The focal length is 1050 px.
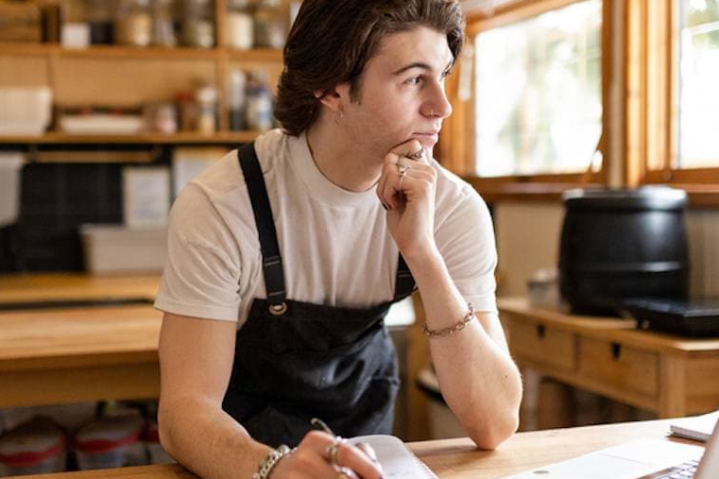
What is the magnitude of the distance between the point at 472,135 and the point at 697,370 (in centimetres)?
256

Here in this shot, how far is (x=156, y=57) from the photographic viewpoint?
15.9ft

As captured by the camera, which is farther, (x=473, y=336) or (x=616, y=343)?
(x=616, y=343)

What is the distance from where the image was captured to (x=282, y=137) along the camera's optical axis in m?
1.81

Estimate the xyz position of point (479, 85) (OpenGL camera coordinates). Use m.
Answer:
(0.54, 0.70, -4.73)

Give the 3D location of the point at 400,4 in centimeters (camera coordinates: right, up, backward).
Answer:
(6, 36, -160)

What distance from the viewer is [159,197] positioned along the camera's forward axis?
4928 millimetres

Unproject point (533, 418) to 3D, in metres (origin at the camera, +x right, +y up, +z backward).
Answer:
(0.58, -0.60, -3.52)

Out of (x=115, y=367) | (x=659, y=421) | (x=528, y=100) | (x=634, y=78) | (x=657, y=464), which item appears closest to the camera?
(x=657, y=464)

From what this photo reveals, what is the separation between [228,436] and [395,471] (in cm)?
22

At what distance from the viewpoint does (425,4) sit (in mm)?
1622

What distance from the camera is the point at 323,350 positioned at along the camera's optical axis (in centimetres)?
179

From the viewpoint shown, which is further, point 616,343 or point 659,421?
point 616,343

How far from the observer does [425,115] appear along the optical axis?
1647 millimetres

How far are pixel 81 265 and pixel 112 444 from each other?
223cm

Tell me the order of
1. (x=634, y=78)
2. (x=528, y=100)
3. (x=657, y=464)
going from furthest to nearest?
(x=528, y=100)
(x=634, y=78)
(x=657, y=464)

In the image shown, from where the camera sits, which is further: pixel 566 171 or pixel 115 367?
pixel 566 171

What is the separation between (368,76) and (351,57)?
0.13 ft

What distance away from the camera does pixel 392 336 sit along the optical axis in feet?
10.8

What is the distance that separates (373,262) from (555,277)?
1496mm

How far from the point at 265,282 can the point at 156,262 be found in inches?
125

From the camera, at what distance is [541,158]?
4170 millimetres

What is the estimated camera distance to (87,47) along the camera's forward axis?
463 cm
